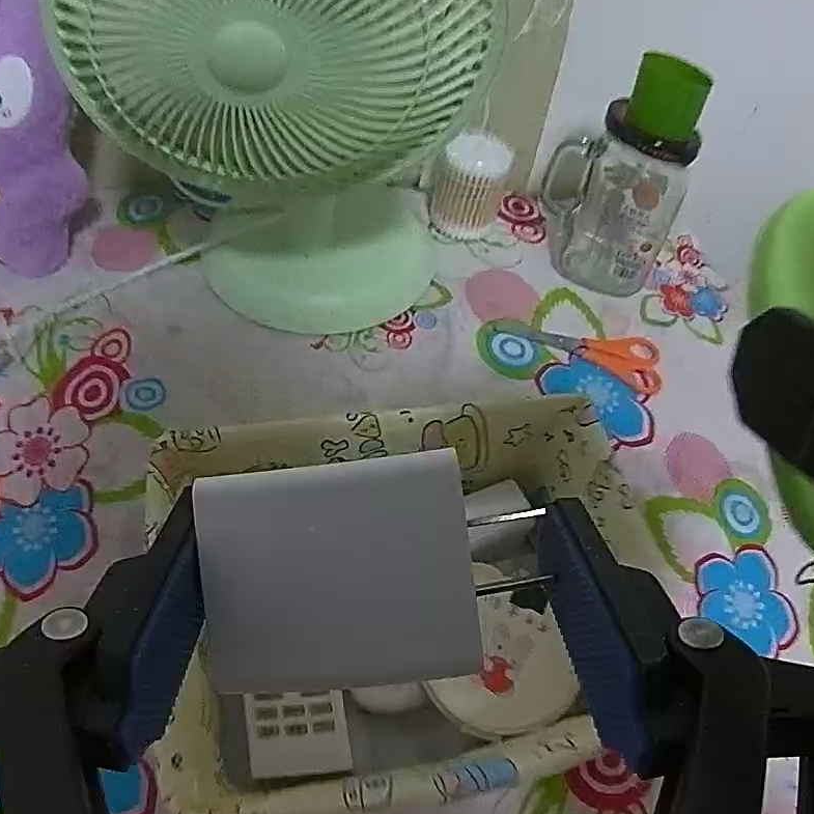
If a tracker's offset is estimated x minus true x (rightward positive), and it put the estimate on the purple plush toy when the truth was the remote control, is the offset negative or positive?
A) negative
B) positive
A)
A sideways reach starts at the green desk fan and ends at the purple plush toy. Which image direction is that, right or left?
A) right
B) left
B)
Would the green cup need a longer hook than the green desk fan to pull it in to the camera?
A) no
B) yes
B)
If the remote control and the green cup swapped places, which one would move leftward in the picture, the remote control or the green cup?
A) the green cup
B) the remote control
A)
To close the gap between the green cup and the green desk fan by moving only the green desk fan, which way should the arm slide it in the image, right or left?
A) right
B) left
A)
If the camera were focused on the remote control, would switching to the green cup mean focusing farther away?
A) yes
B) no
A)
